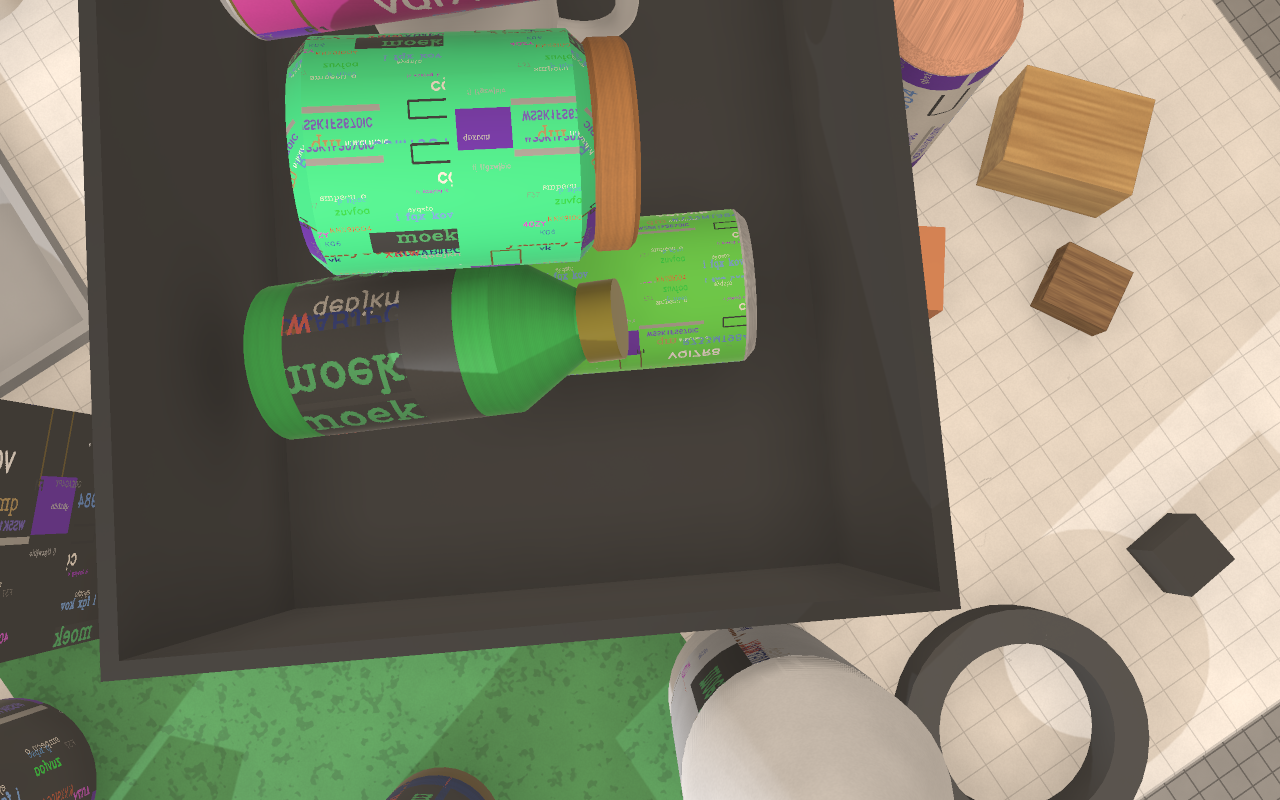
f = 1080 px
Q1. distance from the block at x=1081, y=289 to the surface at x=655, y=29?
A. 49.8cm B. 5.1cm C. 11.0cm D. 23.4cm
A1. D.

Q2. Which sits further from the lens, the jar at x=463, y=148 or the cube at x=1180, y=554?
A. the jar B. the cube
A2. B.

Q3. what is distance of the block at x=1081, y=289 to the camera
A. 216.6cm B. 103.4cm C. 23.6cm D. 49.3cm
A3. D.

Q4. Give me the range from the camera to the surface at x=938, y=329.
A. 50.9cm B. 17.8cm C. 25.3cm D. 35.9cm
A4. A.

